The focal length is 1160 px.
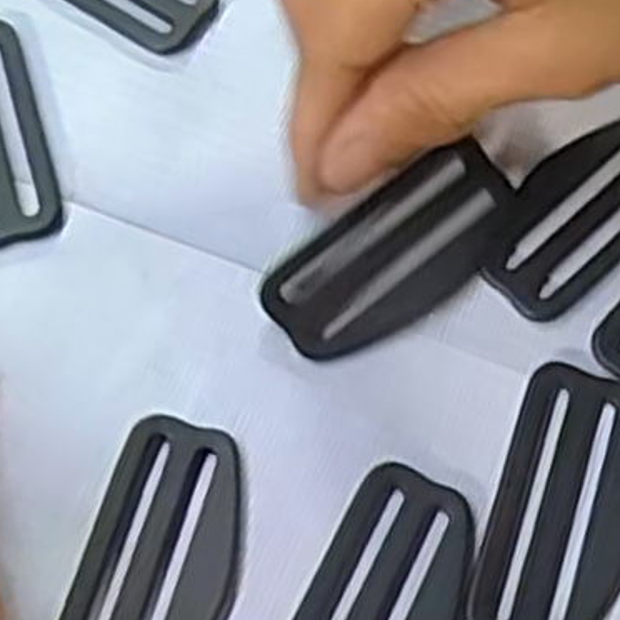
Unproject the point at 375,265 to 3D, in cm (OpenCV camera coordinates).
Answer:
(1.4, -1.0, 25.3)

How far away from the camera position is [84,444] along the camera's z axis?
0.791 feet

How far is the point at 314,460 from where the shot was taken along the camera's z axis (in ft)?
0.782

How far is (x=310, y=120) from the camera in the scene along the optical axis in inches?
9.19

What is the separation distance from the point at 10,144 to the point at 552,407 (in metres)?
0.136

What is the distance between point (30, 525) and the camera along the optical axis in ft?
0.776

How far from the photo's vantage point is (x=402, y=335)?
24.9 centimetres

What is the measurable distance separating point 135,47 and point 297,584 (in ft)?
0.435

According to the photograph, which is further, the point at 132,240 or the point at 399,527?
the point at 132,240

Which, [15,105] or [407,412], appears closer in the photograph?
[407,412]

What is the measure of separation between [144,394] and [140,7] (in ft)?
0.325

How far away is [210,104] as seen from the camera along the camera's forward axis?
272 millimetres

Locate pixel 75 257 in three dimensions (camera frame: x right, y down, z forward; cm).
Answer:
(-5.1, -1.2, 25.9)

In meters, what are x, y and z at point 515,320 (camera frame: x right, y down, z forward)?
(0.045, 0.002, 0.248)

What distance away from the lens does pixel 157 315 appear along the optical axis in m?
0.252

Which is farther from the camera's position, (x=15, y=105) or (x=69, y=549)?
(x=15, y=105)

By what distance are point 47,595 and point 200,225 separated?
0.275 feet

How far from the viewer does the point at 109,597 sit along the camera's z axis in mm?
230

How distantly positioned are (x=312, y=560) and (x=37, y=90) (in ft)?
0.420

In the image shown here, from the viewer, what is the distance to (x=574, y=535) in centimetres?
23.1

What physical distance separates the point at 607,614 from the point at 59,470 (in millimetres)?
113
